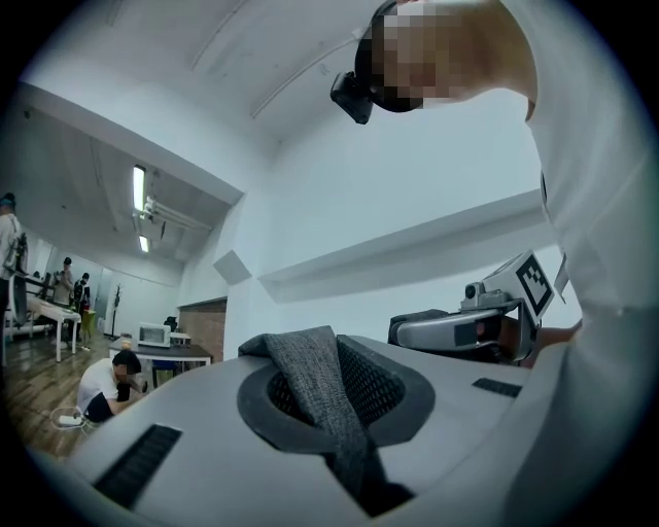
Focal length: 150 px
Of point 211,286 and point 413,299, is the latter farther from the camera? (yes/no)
No.

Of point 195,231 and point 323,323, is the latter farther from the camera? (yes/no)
No.

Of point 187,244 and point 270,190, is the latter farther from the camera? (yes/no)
No.

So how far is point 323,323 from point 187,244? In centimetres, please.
509

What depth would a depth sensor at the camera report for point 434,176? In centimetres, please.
51

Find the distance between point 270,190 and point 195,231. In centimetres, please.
262

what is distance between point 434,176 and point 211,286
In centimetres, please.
233

